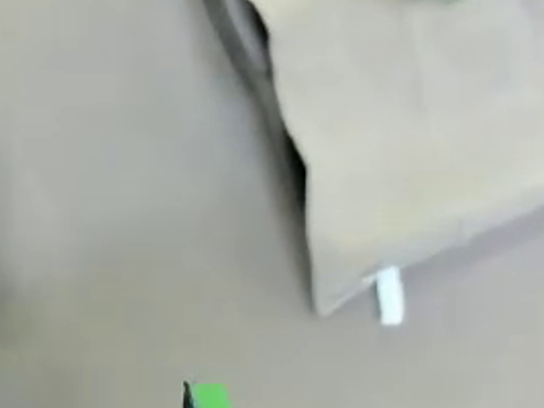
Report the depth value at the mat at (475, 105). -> 41.3 centimetres
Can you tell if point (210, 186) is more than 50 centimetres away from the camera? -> no
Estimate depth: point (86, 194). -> 38.8 centimetres
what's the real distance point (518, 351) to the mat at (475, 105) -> 15.6 centimetres
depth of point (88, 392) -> 40.0 centimetres
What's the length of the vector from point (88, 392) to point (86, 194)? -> 11.3 centimetres
